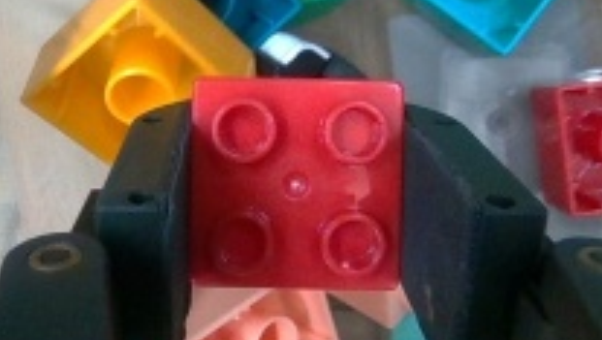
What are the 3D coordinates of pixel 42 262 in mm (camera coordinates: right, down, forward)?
(-29, 10, 69)

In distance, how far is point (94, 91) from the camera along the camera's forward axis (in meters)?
0.107

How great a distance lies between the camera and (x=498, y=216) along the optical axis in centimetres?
7.6

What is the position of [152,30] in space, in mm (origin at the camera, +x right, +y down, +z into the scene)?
(-27, -25, 110)

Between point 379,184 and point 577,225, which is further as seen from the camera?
point 577,225

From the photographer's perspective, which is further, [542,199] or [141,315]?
[542,199]

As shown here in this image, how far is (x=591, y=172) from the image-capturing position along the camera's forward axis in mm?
162

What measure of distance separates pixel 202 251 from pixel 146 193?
0.027 meters

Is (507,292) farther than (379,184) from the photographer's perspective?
No

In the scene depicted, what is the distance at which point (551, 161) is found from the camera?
6.65 inches

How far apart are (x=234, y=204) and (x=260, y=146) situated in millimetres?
11

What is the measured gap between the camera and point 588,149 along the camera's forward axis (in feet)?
0.525

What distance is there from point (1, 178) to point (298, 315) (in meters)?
0.103

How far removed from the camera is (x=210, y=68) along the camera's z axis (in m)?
0.094

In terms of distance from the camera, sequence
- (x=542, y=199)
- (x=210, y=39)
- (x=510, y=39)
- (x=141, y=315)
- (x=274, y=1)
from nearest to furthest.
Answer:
(x=141, y=315) < (x=210, y=39) < (x=274, y=1) < (x=510, y=39) < (x=542, y=199)

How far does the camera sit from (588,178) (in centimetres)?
16.3

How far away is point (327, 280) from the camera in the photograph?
4.07 inches

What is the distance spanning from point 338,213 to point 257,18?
55 millimetres

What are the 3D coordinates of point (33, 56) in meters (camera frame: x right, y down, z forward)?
(-0.081, -0.034, 0.183)

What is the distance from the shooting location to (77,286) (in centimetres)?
6.5

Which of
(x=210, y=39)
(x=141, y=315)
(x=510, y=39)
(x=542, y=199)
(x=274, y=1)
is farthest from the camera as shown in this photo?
(x=542, y=199)

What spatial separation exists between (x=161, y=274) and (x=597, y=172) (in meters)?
0.124
